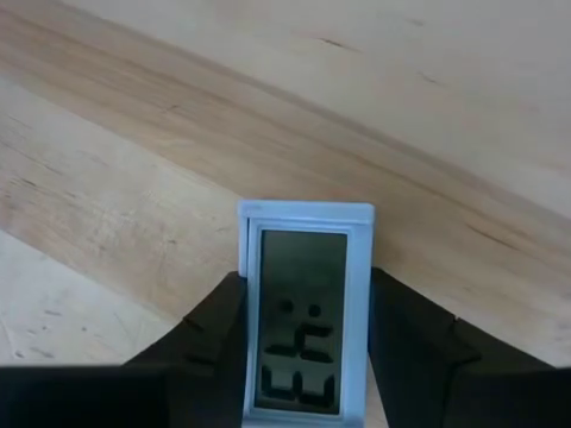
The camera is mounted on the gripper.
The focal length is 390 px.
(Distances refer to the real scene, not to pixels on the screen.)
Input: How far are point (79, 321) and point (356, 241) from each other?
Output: 77 millimetres
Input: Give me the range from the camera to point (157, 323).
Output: 101 millimetres
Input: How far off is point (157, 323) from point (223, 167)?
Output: 45 millimetres
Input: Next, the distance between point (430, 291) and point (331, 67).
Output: 62 millimetres
